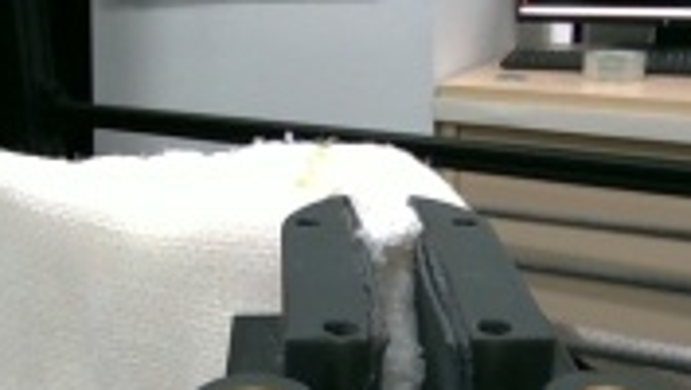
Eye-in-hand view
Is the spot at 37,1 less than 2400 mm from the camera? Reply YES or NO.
YES
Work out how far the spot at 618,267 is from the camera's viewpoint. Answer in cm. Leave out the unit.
148.2
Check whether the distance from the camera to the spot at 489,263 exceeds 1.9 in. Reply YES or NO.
YES
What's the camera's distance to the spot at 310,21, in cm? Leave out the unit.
160.3
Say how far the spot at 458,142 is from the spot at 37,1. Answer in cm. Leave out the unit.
85.9
